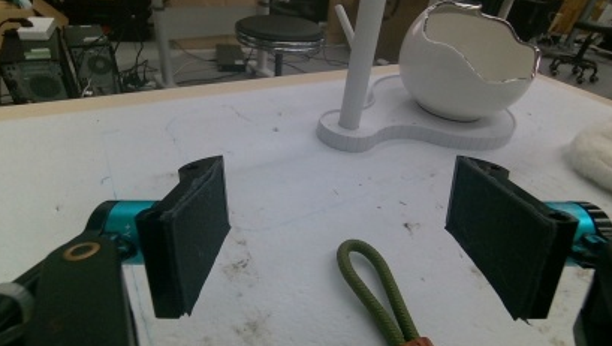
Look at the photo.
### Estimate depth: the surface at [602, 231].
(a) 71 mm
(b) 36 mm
a

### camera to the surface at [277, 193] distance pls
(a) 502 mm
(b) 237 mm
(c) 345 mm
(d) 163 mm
b

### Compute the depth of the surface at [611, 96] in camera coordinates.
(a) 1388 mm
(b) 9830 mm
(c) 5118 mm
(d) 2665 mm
d

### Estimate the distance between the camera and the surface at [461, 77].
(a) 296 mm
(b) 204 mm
a

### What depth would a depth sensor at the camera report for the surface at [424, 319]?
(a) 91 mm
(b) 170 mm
b

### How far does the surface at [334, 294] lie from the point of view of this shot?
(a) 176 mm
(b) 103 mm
a

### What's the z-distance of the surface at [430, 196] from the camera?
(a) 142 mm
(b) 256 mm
b

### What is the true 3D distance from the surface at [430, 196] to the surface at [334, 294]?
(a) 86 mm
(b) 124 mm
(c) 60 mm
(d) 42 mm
b

